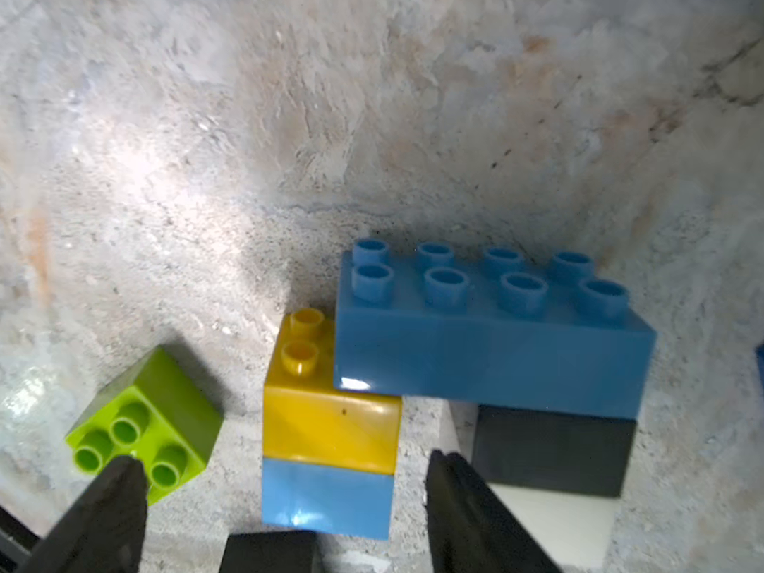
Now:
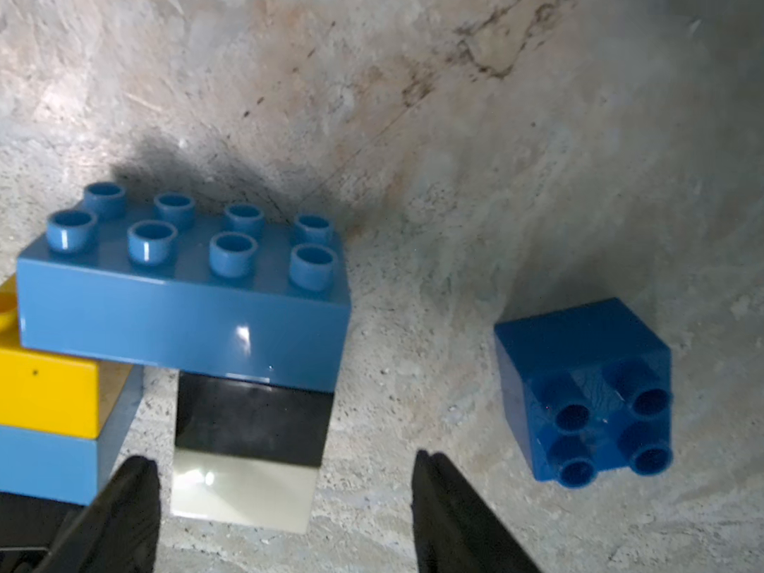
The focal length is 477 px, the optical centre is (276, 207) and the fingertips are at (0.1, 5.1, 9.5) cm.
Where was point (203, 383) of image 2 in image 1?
[503, 416]
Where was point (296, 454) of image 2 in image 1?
[594, 486]
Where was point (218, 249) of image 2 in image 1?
[514, 288]
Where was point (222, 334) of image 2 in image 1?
[525, 366]
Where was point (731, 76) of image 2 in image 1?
out of view
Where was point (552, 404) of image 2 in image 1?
out of view
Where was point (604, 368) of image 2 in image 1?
out of view
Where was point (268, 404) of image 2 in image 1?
[567, 440]
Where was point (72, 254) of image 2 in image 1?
[378, 301]
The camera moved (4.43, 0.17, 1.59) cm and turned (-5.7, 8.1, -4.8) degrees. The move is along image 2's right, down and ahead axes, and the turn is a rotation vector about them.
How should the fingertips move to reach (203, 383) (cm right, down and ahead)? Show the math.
In image 1: (503, 416)
Lens distortion: small
Corrected for the turn = (503, 416) rotated by (5.7, -8.1, 4.8) degrees = (404, 366)
Shift in x = 404 - 203 = 201 px
Pixels from centre = 404 - 276 = 128 px
Depth = (focal length · move right - pixels from centre · move ahead) / shift = (477 · 4.43 - 128 · 1.59) / 201 = (2113.11 - 203.52) / 201 = 1909.59 / 201 = 9.5 cm
Right of the camera ≈ -1.5 cm
Down from the camera ≈ 3.3 cm
From the fingertips = (right, down, depth) - fingertips = (-1.5, 3.3, 9.5) - (0.1, 5.1, 9.5) = (-1.6, -1.8, 0.0) cm
Between the fingers? maybe
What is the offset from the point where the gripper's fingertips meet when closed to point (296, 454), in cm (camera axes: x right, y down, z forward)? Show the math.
In image 1: (594, 486)
Lens distortion: small
Corrected for the turn = (594, 486) rotated by (5.7, -8.1, 4.8) degrees = (473, 428)
Shift in x = 473 - 296 = 177 px
Pixels from centre = 473 - 276 = 197 px
Depth = (focal length · move right - pixels from centre · move ahead) / shift = (477 · 4.43 - 197 · 1.59) / 177 = (2113.11 - 313.23) / 177 = 1799.88 / 177 = 10.2 cm
Right of the camera ≈ 0.4 cm
Down from the camera ≈ 4.9 cm
From the fingertips = (right, down, depth) - fingertips = (0.4, 4.9, 10.2) - (0.1, 5.1, 9.5) = (0.3, -0.2, 0.7) cm
Between the fingers? maybe
